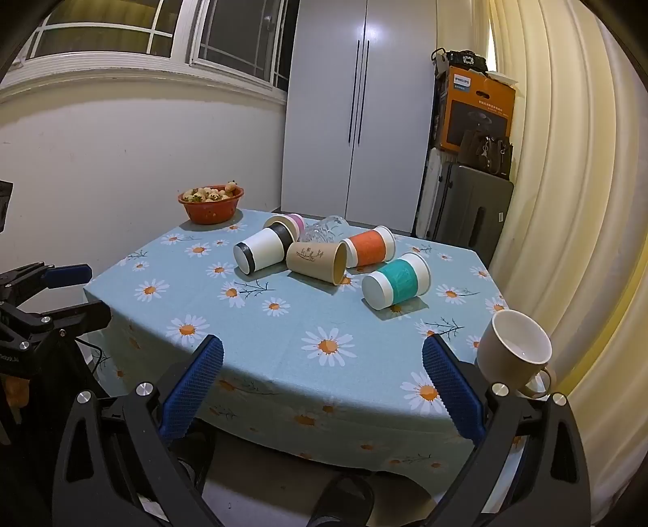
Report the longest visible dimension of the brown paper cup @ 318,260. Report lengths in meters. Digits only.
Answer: 0.100
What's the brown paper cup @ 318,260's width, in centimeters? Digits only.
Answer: 5.6
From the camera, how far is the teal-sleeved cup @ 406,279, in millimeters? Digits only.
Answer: 346
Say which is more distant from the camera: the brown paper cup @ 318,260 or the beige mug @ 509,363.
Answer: brown paper cup
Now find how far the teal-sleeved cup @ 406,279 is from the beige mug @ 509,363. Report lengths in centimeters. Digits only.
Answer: 19.0
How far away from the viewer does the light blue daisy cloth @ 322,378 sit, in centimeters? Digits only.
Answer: 25.4
